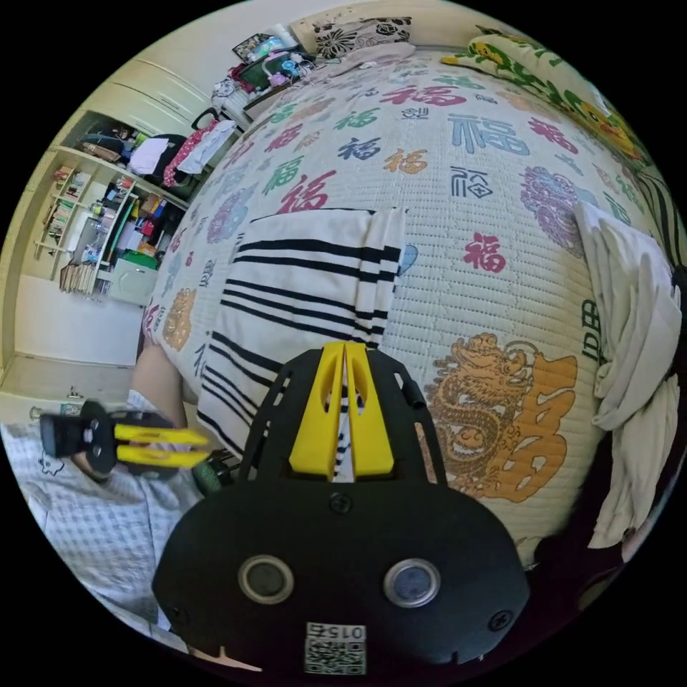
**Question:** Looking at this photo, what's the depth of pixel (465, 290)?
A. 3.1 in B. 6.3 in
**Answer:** B

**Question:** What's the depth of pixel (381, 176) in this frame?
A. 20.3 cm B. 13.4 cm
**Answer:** A

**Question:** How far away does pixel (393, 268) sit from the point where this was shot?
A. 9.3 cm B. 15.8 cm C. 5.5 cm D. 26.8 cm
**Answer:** B

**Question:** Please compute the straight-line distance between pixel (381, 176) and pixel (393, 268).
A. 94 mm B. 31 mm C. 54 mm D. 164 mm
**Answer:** D

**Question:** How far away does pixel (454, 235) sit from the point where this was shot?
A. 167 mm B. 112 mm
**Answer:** A

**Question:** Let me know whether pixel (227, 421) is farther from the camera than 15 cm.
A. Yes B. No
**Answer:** A

